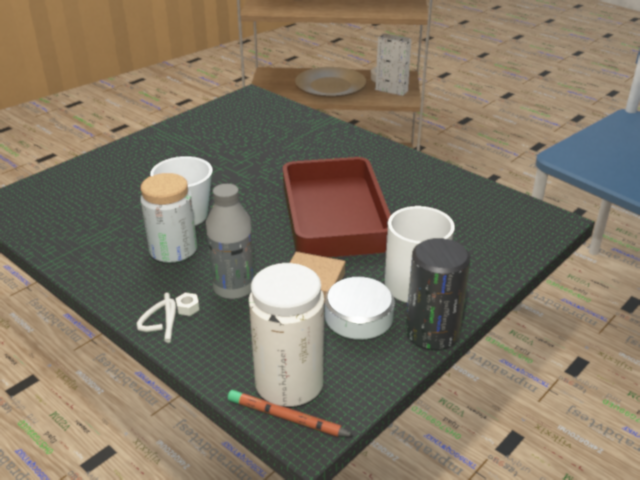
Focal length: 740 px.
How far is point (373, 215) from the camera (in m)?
1.12
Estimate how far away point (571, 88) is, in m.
3.17
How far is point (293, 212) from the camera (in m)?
1.06
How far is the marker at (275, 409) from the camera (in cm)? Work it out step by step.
Actual size: about 14.4 cm
Edges: (228, 394), (352, 435)
Size in pixels = sqrt((352 - 228)^2 + (435 - 394)^2) = 131 px
Depth = focal length * actual size / size in pixels = 740 * 14.4 / 131 = 81.3 cm
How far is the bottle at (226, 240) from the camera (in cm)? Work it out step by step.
Actual size: about 5.3 cm
Edges: (208, 242), (251, 239)
Size in pixels = sqrt((251 - 208)^2 + (242 - 239)^2) = 43 px
Depth = focal length * actual size / size in pixels = 740 * 5.3 / 43 = 91.2 cm
